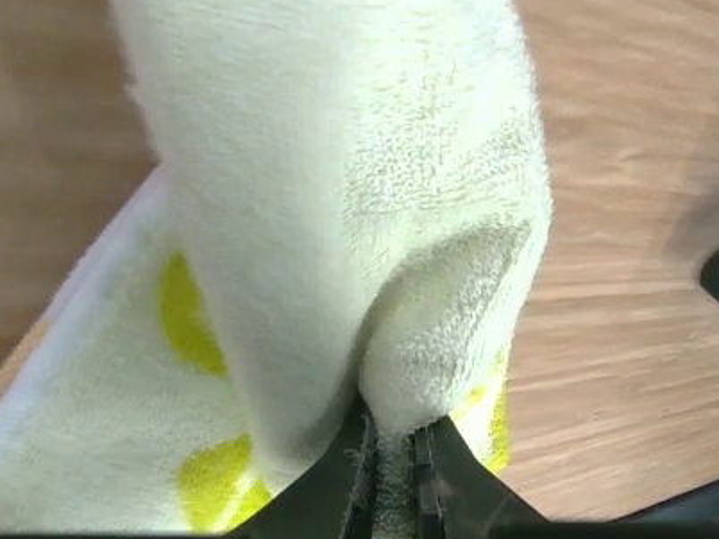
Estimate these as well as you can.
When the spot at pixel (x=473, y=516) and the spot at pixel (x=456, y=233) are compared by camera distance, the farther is the spot at pixel (x=456, y=233).
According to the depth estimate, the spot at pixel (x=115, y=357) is 12.4 cm from the camera.
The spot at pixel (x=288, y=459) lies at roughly 14.3 cm from the camera.
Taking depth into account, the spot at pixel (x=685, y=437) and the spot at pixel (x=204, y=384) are 24.9 cm apart.
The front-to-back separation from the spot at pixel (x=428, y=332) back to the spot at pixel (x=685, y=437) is 17.8 cm.
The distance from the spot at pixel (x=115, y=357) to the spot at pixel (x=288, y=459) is 4.1 cm.
